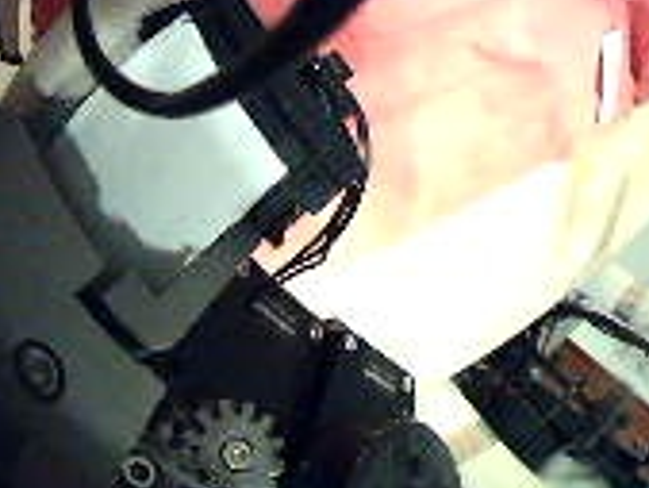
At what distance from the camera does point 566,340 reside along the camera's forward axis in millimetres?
1358

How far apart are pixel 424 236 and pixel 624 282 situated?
1.808ft

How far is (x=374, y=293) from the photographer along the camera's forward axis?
23.4 cm

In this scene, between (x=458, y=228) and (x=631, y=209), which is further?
(x=631, y=209)

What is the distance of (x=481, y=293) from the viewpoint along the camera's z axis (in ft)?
0.966

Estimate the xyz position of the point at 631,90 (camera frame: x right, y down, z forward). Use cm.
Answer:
(36.2, -16.4, 18.1)

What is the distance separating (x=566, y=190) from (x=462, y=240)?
0.154 metres

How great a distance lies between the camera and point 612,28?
0.127 m

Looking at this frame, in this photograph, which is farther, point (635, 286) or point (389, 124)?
point (635, 286)

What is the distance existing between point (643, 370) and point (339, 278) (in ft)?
6.333

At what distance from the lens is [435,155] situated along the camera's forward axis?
6.74 inches

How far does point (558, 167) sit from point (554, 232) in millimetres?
104

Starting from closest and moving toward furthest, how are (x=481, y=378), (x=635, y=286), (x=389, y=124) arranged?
(x=389, y=124)
(x=635, y=286)
(x=481, y=378)

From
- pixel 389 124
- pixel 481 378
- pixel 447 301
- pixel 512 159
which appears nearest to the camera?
pixel 389 124

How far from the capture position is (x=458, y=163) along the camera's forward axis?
0.593ft

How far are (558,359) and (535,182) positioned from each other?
1.799 meters

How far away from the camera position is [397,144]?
0.158m

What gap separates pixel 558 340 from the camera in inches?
50.63

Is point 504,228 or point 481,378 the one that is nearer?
point 504,228

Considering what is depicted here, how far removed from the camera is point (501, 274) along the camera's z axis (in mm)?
286

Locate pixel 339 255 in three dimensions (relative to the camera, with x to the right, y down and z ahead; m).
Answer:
(0.010, 0.008, 0.201)

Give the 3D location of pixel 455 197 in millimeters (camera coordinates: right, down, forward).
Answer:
(95, -31, 199)

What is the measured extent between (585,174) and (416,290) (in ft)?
0.803
